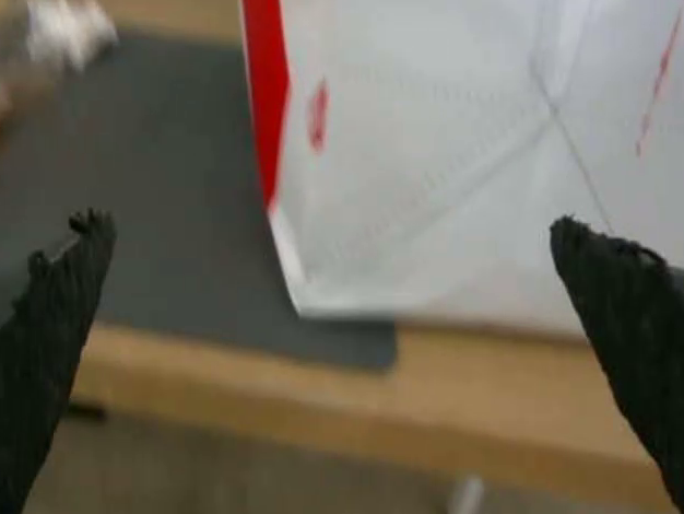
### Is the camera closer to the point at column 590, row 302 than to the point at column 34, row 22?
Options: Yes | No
Yes

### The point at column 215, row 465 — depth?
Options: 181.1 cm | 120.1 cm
120.1 cm

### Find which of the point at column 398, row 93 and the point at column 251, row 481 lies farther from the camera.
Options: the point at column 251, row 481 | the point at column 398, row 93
the point at column 251, row 481

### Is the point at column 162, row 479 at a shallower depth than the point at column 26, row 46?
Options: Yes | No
No

